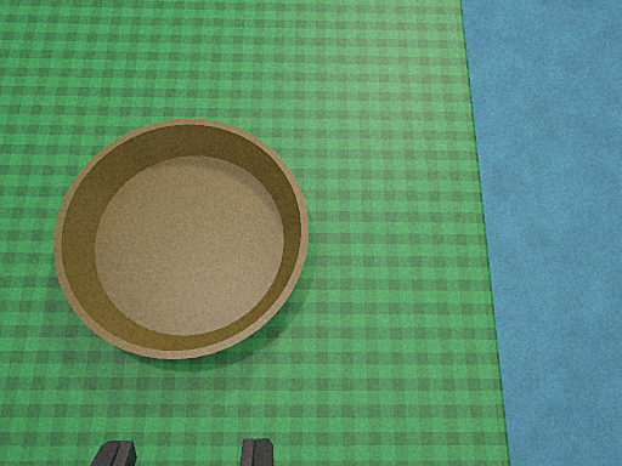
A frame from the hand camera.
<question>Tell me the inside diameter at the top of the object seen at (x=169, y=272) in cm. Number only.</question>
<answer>11.1</answer>
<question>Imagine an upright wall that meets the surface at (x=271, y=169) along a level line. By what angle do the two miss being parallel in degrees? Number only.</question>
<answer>26</answer>
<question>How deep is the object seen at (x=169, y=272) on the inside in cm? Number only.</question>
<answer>1.8</answer>
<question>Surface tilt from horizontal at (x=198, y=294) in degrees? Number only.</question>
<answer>0</answer>
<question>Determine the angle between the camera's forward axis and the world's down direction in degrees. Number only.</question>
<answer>18</answer>
